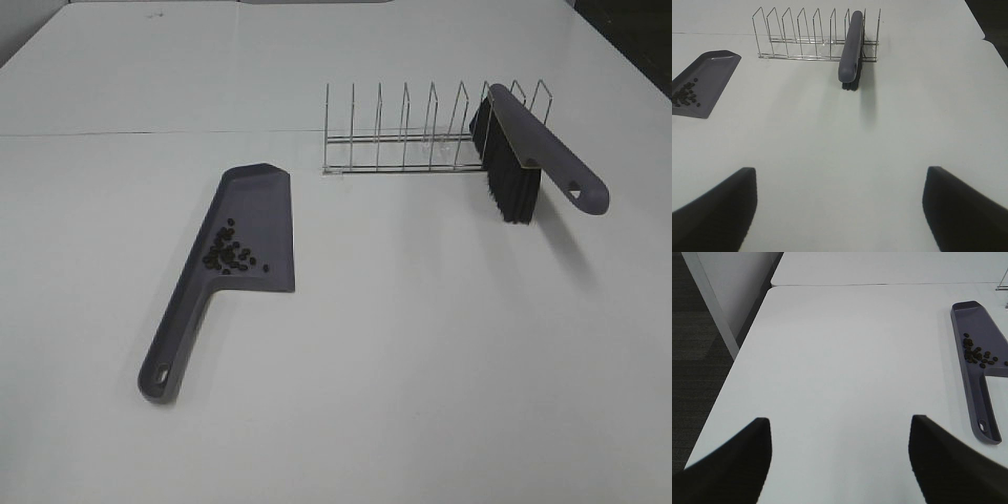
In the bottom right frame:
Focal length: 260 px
Input: Give the lateral move that would center the gripper on the beans at [977, 355].
Output: 26.1 cm to the right
Input: Tell me how far into the scene the beans at [977, 355] sits, measured from the camera.
Output: 48.2 cm
